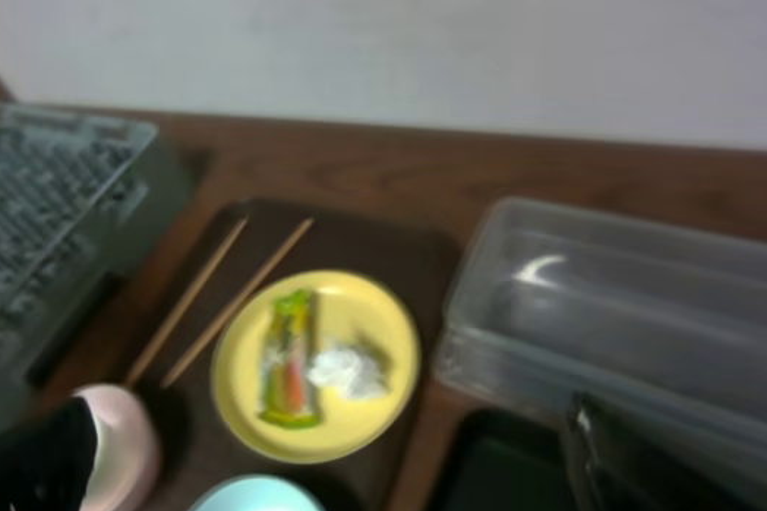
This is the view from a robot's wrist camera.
Input: Side offset from my fingertips to the tub near (618, 322) in mm? Use a full sentence.
Output: The arm's lateral step to align the jaws with the tub near (618, 322) is 250 mm to the right.
Input: How much approach distance remains between the fingertips and the plate near (243, 366) in mm? Use a full sentence.
Output: For the fingertips to be even with the plate near (243, 366), the arm must advance 300 mm.
Input: I'd like the distance from the camera to the tub near (618, 322). Measure in mm. Use a full sentence.
Output: The camera sees the tub near (618, 322) at a depth of 397 mm.
Input: Measure the sideways offset of the plate near (243, 366) from the jaws. Measure in mm. Use a full sentence.
Output: With respect to the gripper tips, the lateral displacement of the plate near (243, 366) is 74 mm to the left.
